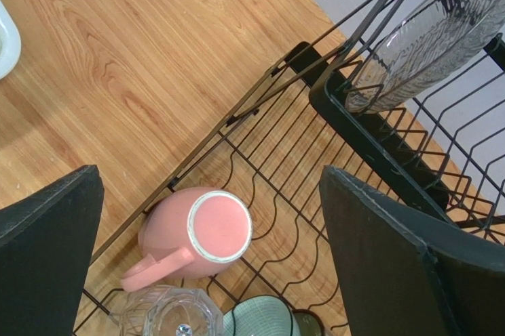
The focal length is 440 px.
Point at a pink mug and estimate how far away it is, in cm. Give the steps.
Pixel: (196, 230)
Edge pixels: (174, 193), (191, 278)
Size in pixels = √((191 - 174)² + (278 - 193)²) = 87 px
Real size ≈ 7.1 cm
Depth = focal length · real size / size in pixels = 440 · 7.1 / 87 = 35.9 cm
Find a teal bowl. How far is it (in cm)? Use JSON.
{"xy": [263, 330], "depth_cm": 40.9}
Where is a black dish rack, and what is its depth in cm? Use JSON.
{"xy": [432, 149], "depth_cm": 66.9}
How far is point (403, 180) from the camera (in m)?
0.286
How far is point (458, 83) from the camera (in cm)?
60.0
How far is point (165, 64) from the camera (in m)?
0.528
